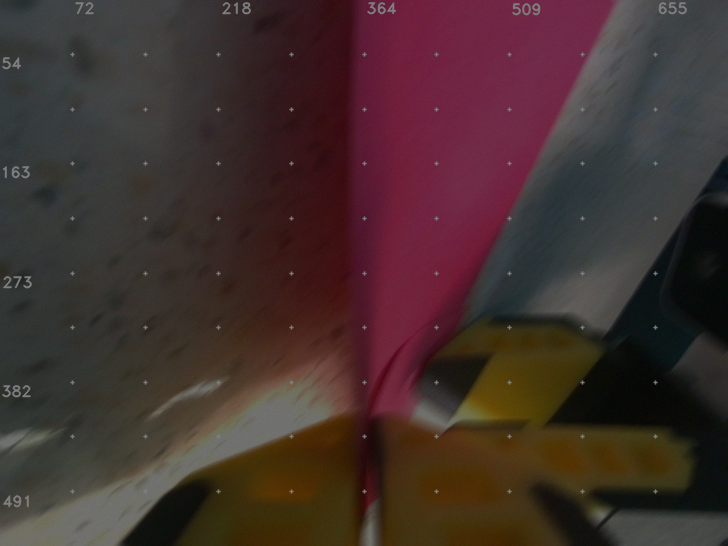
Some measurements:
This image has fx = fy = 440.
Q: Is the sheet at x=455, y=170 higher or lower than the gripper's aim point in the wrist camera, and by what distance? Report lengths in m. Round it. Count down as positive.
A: -0.05
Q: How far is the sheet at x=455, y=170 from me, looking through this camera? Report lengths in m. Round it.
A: 0.10
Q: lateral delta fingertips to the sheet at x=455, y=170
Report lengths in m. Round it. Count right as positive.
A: 0.02
